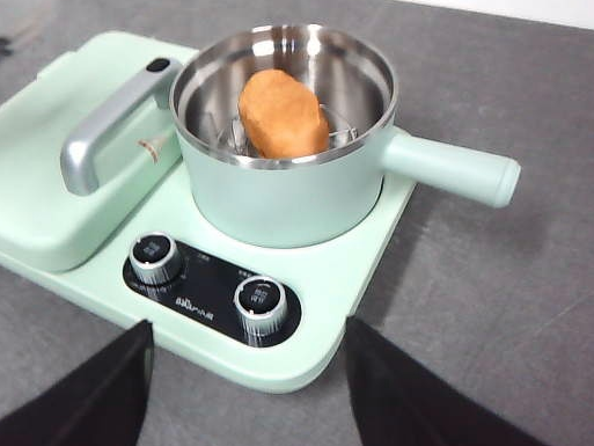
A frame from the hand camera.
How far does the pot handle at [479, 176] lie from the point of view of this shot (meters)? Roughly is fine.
0.32 meters.

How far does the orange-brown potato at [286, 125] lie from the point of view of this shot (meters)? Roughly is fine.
0.35 meters.

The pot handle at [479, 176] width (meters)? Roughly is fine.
0.03 meters.

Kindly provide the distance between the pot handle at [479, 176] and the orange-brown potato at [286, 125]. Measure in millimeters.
125 millimeters.

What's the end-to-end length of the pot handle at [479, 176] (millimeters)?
80 millimeters.

